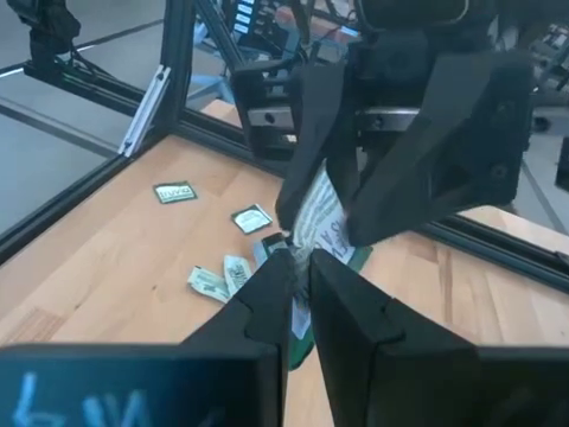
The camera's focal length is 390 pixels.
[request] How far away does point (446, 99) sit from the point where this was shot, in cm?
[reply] 13.6 centimeters
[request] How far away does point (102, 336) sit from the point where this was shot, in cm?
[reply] 34.2 centimeters
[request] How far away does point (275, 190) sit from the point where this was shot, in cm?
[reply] 60.3 centimeters
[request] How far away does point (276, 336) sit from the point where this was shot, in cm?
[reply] 6.2 centimeters
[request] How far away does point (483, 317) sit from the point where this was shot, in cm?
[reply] 51.7 centimeters
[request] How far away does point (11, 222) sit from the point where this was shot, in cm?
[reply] 45.3 centimeters
